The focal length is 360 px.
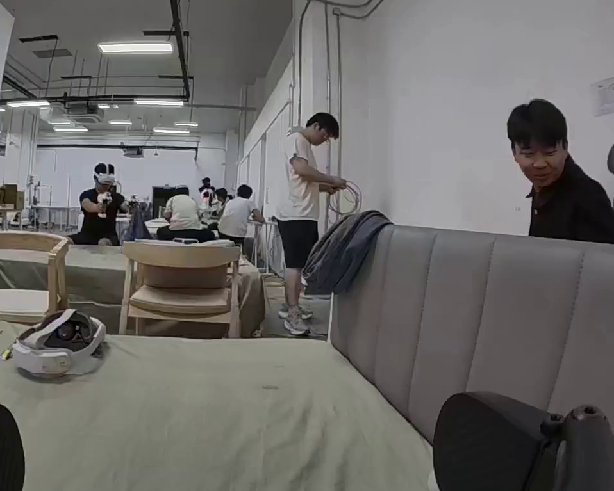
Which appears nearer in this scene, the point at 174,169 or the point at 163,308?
the point at 163,308

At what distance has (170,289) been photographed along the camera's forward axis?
1.697m

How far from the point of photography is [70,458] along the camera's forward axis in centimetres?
40.9

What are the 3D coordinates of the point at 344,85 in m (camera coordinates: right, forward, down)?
(0.465, 3.759, -1.729)

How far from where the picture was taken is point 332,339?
3.616 feet

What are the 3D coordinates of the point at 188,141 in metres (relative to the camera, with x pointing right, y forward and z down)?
(-2.462, 7.183, -2.215)

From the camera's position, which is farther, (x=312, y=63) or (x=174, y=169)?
(x=174, y=169)

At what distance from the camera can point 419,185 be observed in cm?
295.5

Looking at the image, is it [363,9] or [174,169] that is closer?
[363,9]

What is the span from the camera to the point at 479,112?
2.178 meters

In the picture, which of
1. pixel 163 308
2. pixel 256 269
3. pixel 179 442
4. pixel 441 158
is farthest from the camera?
pixel 441 158

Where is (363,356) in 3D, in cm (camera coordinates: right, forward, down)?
(14.8, 88.7, 27.5)

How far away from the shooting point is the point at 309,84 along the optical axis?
3824 mm

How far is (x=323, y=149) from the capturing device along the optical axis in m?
3.792

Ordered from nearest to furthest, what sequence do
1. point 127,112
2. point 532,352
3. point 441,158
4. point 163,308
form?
point 532,352 → point 163,308 → point 441,158 → point 127,112

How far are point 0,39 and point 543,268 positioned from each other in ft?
15.313

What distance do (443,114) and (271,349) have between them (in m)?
2.288

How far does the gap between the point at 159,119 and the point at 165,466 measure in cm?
767.8

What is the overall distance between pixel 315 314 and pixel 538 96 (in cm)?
236.8

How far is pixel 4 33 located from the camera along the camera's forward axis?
8.404 feet

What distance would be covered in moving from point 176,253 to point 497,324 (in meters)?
1.245

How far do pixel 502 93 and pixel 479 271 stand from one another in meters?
1.959

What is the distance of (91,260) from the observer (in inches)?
79.02
